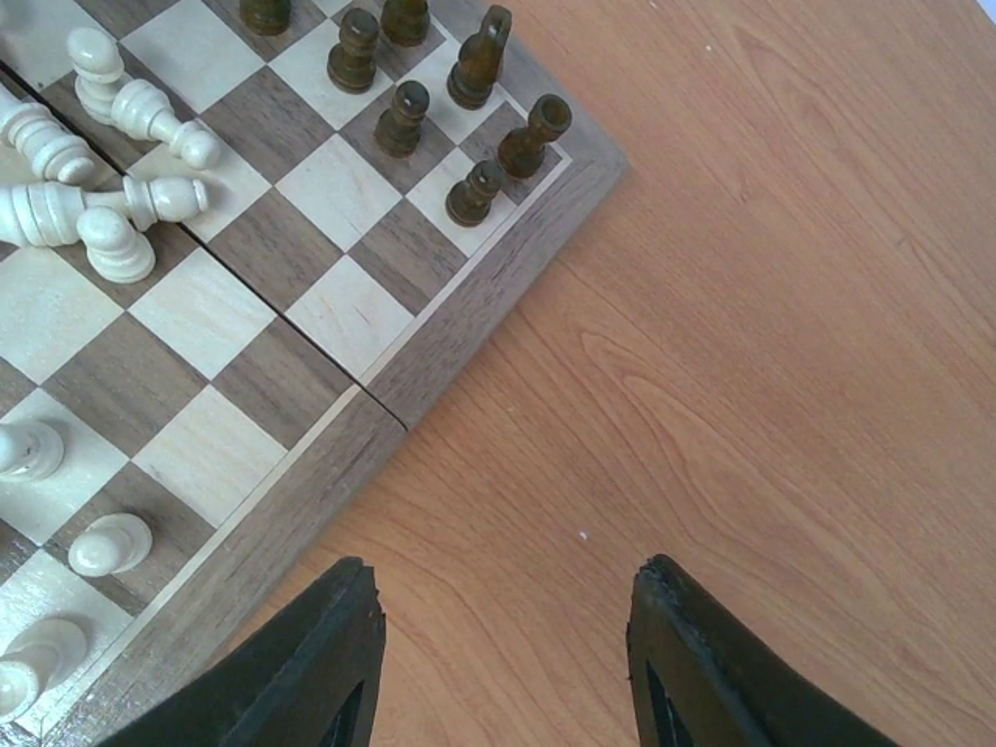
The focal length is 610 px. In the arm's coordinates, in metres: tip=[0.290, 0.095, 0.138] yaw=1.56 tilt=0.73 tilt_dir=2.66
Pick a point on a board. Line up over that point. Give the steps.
Board: at (305, 318)
Where the gripper would land: (369, 532)
Gap right in the image ≈ -0.027 m
Gap up in the image ≈ 0.068 m
Image right, in the arm's axes = (cos(yaw), sin(yaw)) = (cos(1.56), sin(1.56)) = (0.011, 1.000)
Image up, in the arm's axes = (-sin(yaw), cos(yaw)) = (-1.000, 0.011)
Move = gap right × image right + gap up × image up = -0.027 × (0.011, 1.000) + 0.068 × (-1.000, 0.011) = (-0.068, -0.026) m
New position = tip + move = (0.290, 0.095) + (-0.068, -0.026) = (0.222, 0.069) m
Length of the move = √((-0.068)² + (-0.026)²) = 0.073 m
Already lined up (within 0.02 m)? 0.073 ≥ 0.02, so no
